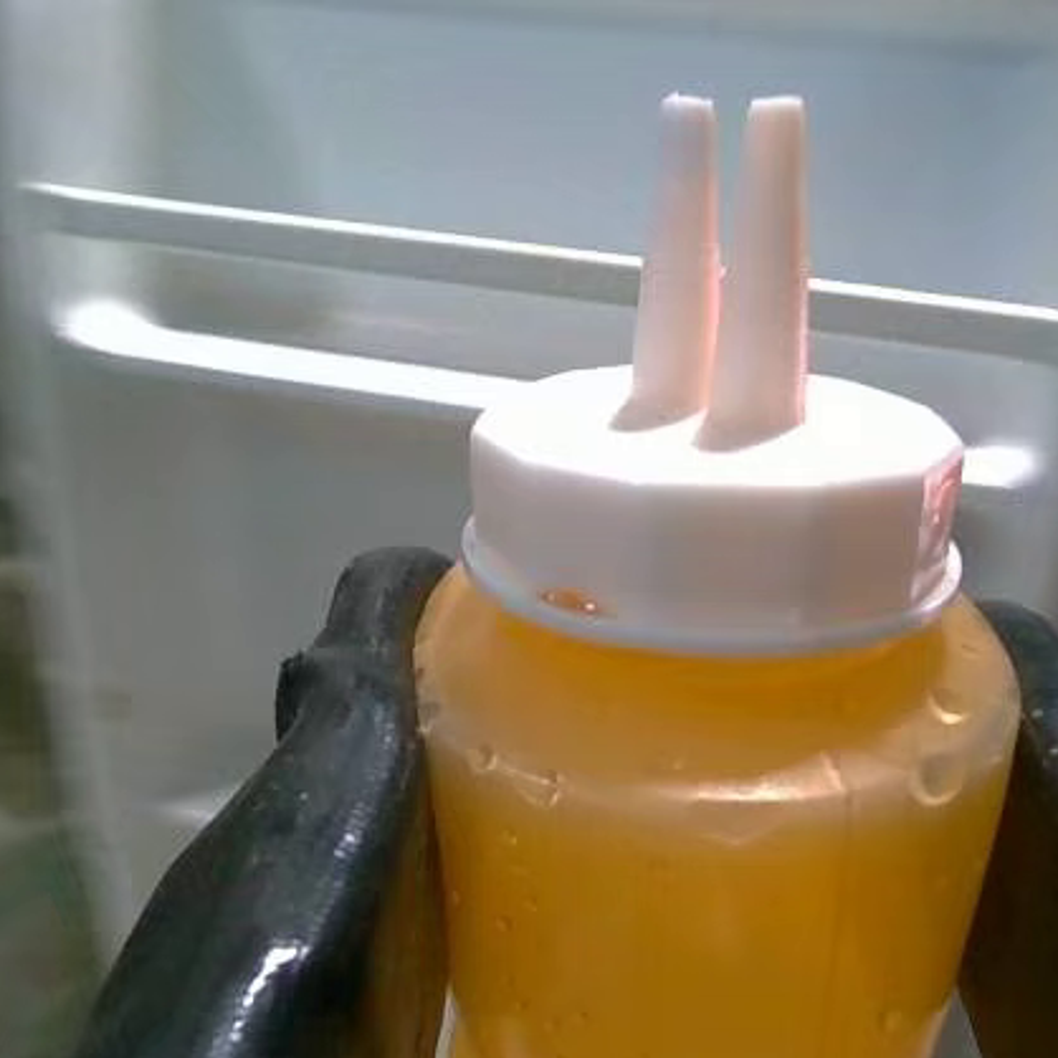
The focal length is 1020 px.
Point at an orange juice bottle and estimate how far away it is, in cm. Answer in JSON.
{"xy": [722, 702], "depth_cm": 6.3}
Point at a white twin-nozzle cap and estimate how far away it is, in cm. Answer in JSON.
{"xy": [699, 499], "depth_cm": 5.8}
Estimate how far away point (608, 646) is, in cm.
6.3
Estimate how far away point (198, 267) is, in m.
0.35
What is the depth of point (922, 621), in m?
0.07
